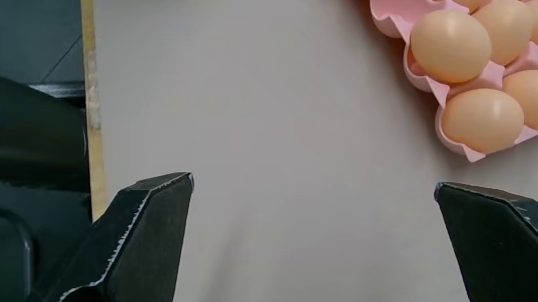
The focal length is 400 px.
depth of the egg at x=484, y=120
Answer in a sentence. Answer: The distance from the camera to the egg at x=484, y=120 is 21.9 cm.
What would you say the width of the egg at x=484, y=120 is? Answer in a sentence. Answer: In reality, the egg at x=484, y=120 is 4.3 cm wide.
